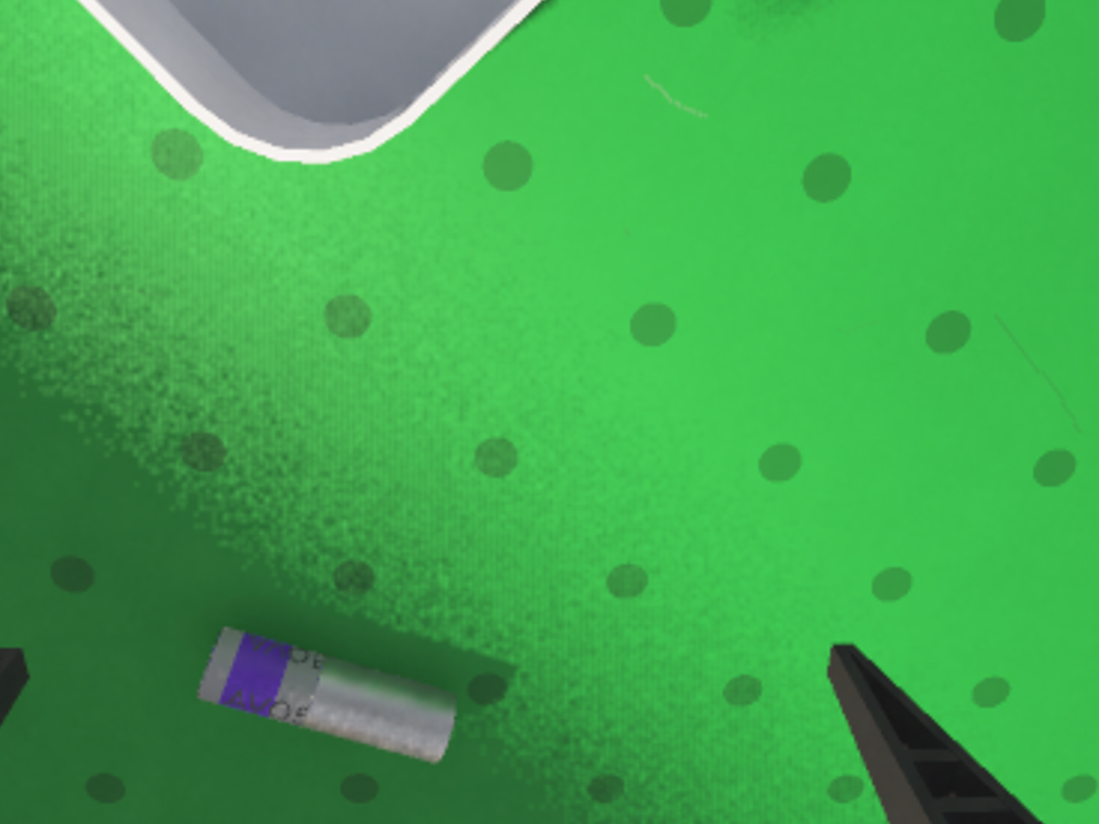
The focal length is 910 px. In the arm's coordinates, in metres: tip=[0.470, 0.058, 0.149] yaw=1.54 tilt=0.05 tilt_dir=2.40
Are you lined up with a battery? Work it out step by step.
Battery: at (329, 694)
Where the gripper would land: (449, 367)
Offset right in the image ~ -0.032 m
Offset up in the image ~ -0.082 m
Image right, in the arm's axes = (cos(yaw), sin(yaw)) = (cos(1.54), sin(1.54)) = (0.031, 1.000)
Image up, in the arm's axes = (-sin(yaw), cos(yaw)) = (-1.000, 0.031)
Move = offset right * image right + offset up * image up = -0.032 * (0.031, 1.000) + (-0.082) * (-1.000, 0.031) = (0.081, -0.035) m
Target = tip + move = (0.470, 0.058) + (0.081, -0.035) = (0.551, 0.023) m
Distance to move = sqrt(0.081**2 + (-0.035)**2) = 0.088 m
Lined up (within 0.02 m)? 0.088 >= 0.02, so no
